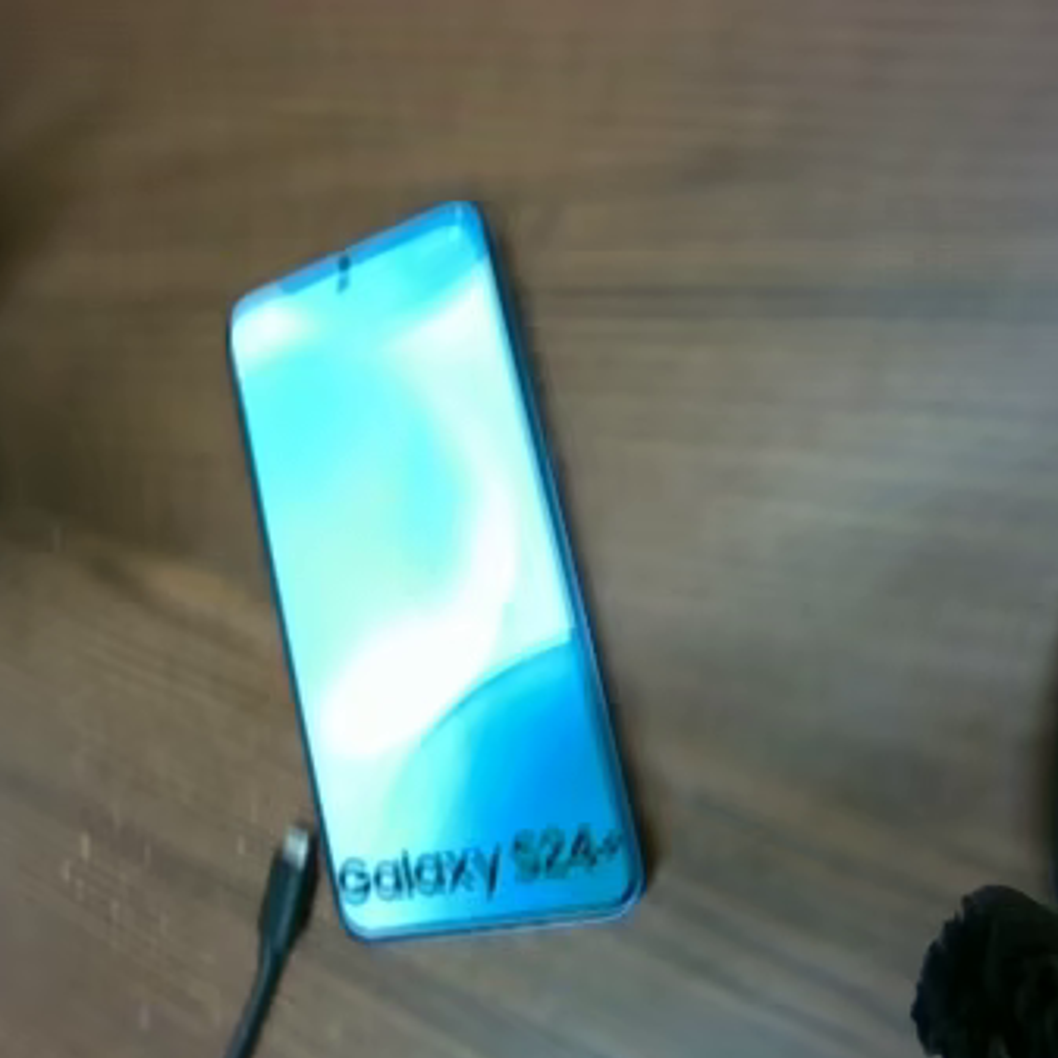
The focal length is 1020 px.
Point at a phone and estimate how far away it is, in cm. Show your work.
Pixel: (466, 773)
Endpoints: (349, 252), (498, 923)
Span in the image = sqrt((498 - 349)^2 + (923 - 252)^2) = 687 px
Physical span: about 15.7 cm
Depth = focal length * physical span / span in the image = 1020 * 15.7 / 687 = 23.3 cm
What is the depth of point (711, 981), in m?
0.210
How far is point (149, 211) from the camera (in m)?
0.281
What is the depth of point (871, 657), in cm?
19.9
